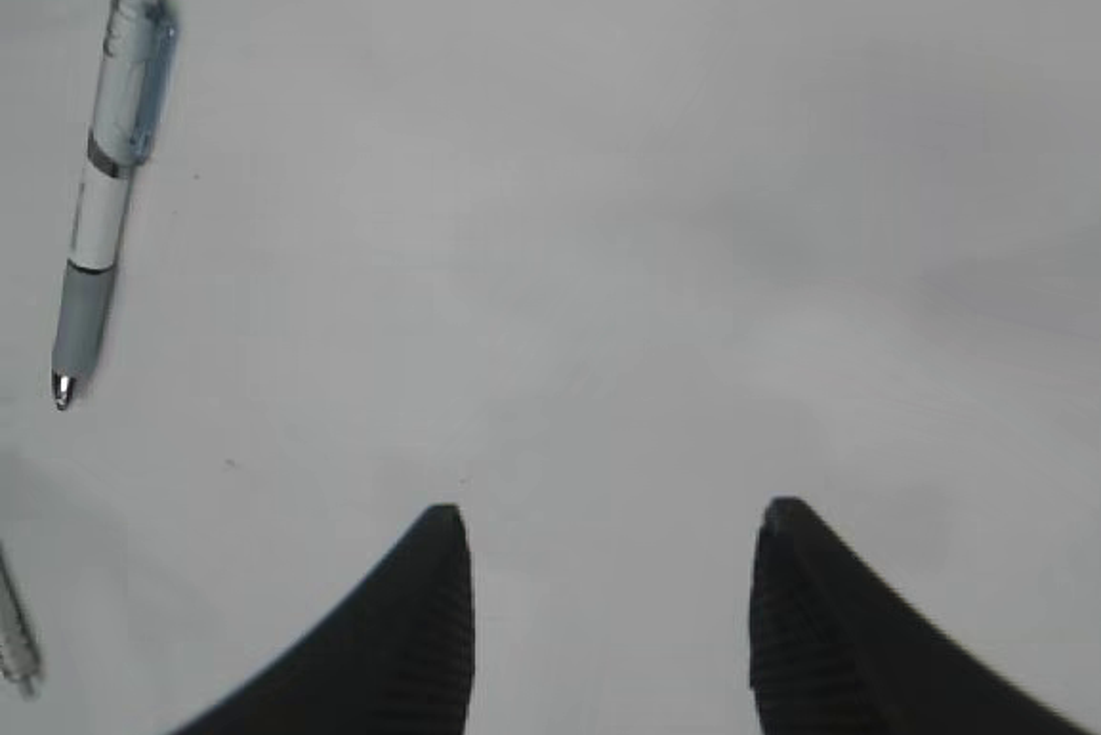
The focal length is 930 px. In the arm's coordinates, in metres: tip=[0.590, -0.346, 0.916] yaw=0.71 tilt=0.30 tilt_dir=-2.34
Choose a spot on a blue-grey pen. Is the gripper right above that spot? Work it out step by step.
Blue-grey pen: pixel (124, 105)
Spot straight below the gripper: (746, 226)
Offset right in the picture ~ -0.168 m
Offset up in the picture ~ 0.018 m
Picture right, in the arm's axes = (cos(yaw), sin(yaw)) = (cos(0.71), sin(0.71)) = (0.758, 0.652)
Picture up, in the arm's axes = (-sin(yaw), cos(yaw)) = (-0.652, 0.758)
Move = offset right * picture right + offset up * picture up = -0.168 * (0.758, 0.652) + 0.018 * (-0.652, 0.758) = (-0.139, -0.096) m
New position = tip + move = (0.590, -0.346) + (-0.139, -0.096) = (0.451, -0.442) m
Length of the move = sqrt((-0.139)**2 + (-0.096)**2) = 0.169 m
Lined up (within 0.02 m)? 0.169 >= 0.02, so no
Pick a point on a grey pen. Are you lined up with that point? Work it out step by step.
Grey pen: pixel (20, 653)
Spot straight below the gripper: (746, 226)
Offset right in the picture ~ -0.255 m
Offset up in the picture ~ -0.189 m
Picture right, in the arm's axes = (cos(yaw), sin(yaw)) = (cos(0.71), sin(0.71)) = (0.758, 0.652)
Picture up, in the arm's axes = (-sin(yaw), cos(yaw)) = (-0.652, 0.758)
Move = offset right * picture right + offset up * picture up = -0.255 * (0.758, 0.652) + (-0.189) * (-0.652, 0.758) = (-0.070, -0.310) m
New position = tip + move = (0.590, -0.346) + (-0.070, -0.310) = (0.520, -0.656) m
Length of the move = sqrt((-0.070)**2 + (-0.310)**2) = 0.318 m
Lined up (within 0.02 m)? 0.318 >= 0.02, so no
